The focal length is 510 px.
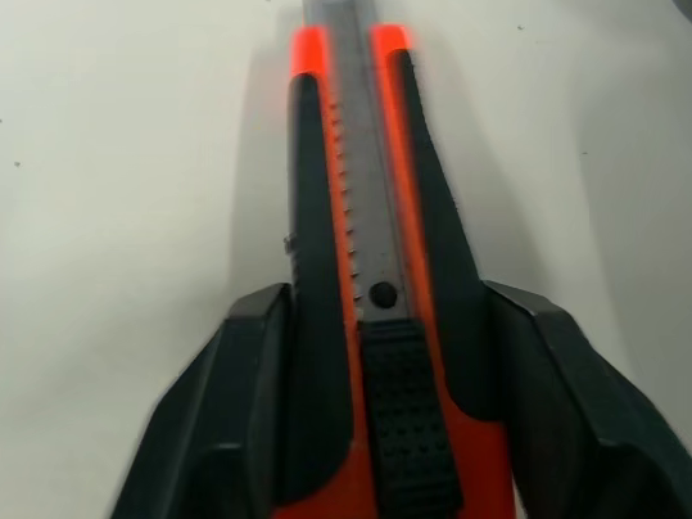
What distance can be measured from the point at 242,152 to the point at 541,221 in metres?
0.07

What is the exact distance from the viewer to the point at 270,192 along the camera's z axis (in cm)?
11.2

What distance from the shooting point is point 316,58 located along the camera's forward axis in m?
0.12

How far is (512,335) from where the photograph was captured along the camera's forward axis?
78 mm

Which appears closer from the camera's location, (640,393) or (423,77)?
(640,393)

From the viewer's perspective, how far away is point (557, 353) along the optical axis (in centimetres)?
6.7

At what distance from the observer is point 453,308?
0.09 meters

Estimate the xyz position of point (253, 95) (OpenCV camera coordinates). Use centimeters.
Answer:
(-2.2, -3.9, 12.1)

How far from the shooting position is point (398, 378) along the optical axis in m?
0.08

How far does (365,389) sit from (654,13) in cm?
12.7

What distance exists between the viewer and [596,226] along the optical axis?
108 millimetres

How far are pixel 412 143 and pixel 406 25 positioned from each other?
4.2cm

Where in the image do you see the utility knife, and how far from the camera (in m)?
[369, 337], 0.085 m

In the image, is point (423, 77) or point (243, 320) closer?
point (243, 320)

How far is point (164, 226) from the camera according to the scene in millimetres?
109

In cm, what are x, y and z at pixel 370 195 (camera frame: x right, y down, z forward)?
(0.5, -1.2, 10.0)

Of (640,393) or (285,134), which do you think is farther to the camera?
(285,134)

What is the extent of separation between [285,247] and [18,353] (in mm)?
57
